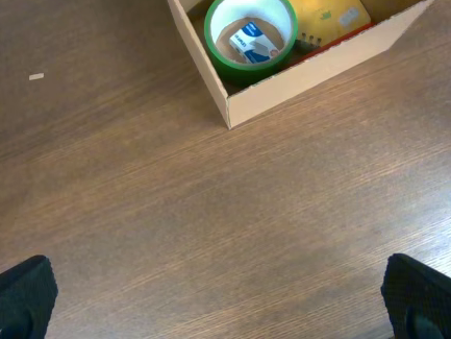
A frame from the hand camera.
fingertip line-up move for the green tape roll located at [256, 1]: 34 millimetres to the right / 58 millimetres up
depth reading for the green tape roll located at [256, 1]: 346 millimetres
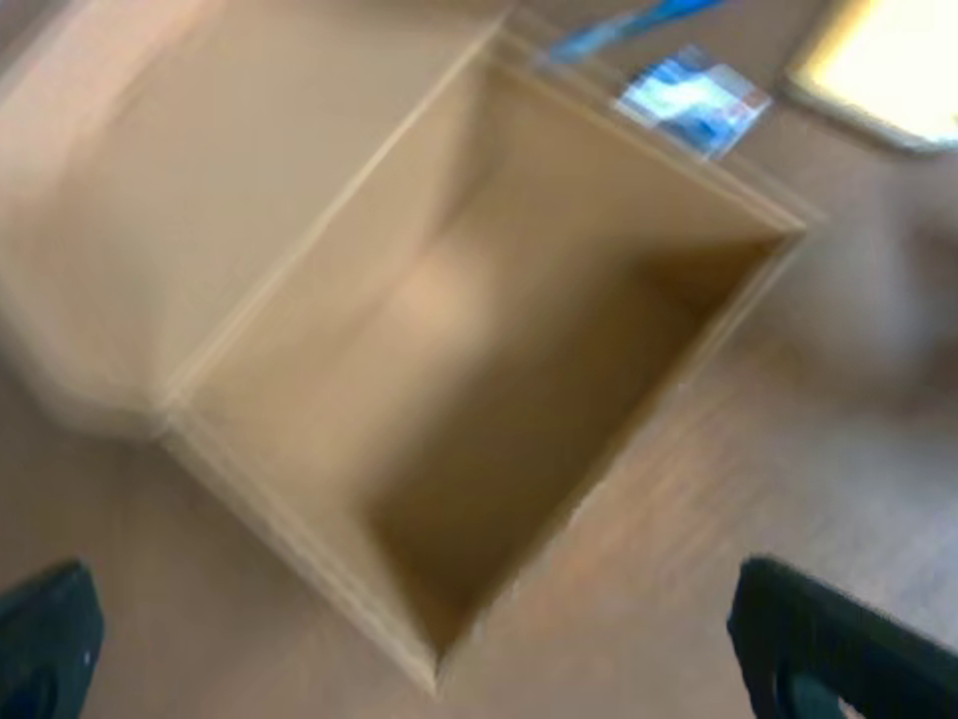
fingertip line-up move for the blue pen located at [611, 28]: 97 millimetres to the right / 80 millimetres up
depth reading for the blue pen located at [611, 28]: 337 millimetres
